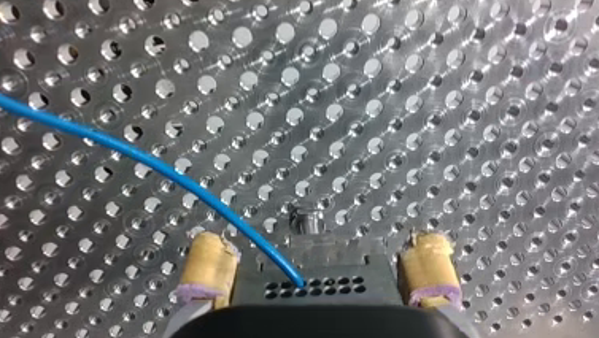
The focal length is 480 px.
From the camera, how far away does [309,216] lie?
255mm

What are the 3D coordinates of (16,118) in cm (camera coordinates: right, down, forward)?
(-13.5, -2.4, 23.4)

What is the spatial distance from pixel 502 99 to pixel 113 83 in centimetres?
19.0

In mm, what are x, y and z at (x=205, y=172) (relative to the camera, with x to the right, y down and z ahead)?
(-48, 2, 249)

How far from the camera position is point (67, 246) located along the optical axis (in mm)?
263

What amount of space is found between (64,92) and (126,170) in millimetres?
46

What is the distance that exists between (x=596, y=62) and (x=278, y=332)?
0.227 meters

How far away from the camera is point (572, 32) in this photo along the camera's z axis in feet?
0.746

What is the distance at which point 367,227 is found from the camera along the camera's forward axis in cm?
26.5

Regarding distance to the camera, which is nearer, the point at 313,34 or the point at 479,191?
the point at 313,34

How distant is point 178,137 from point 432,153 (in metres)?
0.131

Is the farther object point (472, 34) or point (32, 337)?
point (32, 337)

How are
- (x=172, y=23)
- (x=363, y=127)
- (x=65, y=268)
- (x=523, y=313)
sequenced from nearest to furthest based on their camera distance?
(x=172, y=23), (x=363, y=127), (x=65, y=268), (x=523, y=313)

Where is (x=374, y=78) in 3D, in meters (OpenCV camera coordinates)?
(0.036, -0.044, 0.233)

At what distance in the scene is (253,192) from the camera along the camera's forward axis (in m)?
0.254

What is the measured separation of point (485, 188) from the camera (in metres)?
0.258

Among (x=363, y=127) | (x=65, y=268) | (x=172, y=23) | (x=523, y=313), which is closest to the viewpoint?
(x=172, y=23)

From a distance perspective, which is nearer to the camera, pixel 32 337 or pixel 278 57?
pixel 278 57

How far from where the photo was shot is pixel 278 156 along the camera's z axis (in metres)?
0.247

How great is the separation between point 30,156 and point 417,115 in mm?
193

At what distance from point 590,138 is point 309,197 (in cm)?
15.2

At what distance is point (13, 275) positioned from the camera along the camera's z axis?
0.269 meters

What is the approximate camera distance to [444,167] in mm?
252
